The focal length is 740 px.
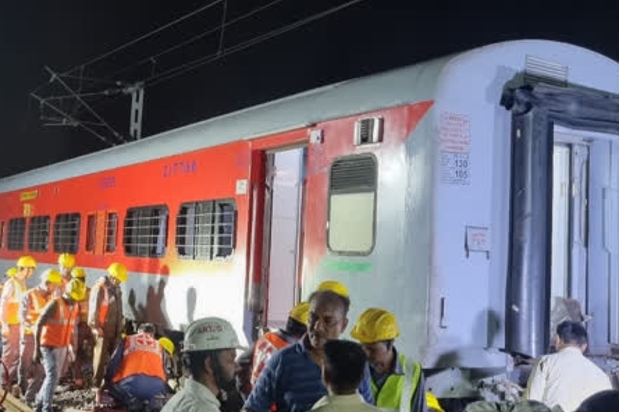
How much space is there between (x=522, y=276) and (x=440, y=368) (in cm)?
98

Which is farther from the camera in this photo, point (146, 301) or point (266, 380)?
point (146, 301)

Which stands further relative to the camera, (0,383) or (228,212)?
(0,383)

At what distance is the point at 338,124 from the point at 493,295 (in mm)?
2061

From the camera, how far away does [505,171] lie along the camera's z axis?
6.28 meters

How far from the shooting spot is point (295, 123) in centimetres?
750

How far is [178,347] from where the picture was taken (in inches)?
399

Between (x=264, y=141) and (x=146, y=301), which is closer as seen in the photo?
(x=264, y=141)

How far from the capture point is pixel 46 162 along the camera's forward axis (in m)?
42.2

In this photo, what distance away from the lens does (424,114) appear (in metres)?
5.98

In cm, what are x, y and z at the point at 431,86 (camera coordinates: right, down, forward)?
(96, -94, 599)

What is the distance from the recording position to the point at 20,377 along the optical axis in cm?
873

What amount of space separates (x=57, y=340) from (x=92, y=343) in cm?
291

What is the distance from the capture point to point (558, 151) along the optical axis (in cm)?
705

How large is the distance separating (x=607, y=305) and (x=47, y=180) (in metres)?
11.4

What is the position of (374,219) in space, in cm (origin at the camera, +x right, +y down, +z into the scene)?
(54, 11, 638)

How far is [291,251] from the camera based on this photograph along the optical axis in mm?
9398

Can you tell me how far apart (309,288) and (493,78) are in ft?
8.13

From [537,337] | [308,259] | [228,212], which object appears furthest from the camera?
[228,212]

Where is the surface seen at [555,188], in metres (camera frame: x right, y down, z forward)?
(2.23, -0.16, 7.05)

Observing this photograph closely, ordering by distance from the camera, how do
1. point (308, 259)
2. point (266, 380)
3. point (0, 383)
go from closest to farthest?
point (266, 380)
point (308, 259)
point (0, 383)

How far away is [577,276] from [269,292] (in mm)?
3351

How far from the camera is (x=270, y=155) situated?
829 centimetres
